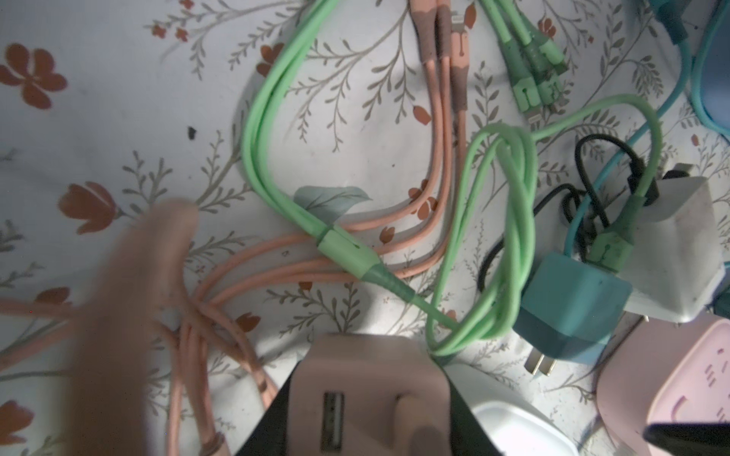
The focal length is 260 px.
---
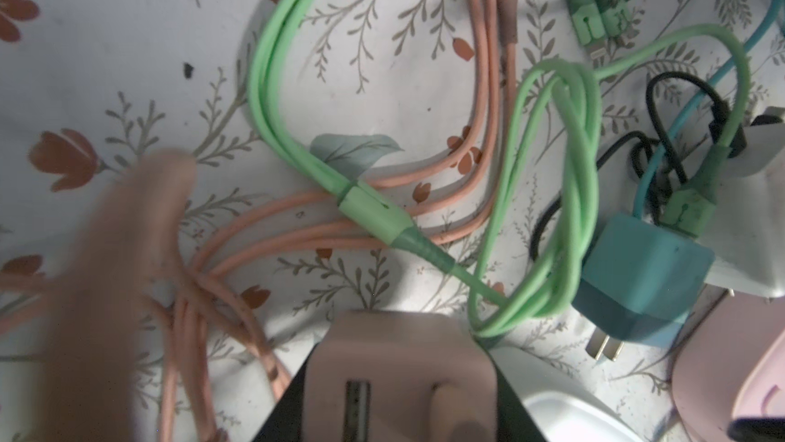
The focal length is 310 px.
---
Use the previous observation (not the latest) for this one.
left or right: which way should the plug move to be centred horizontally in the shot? Left.
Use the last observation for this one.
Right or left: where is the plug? Right.
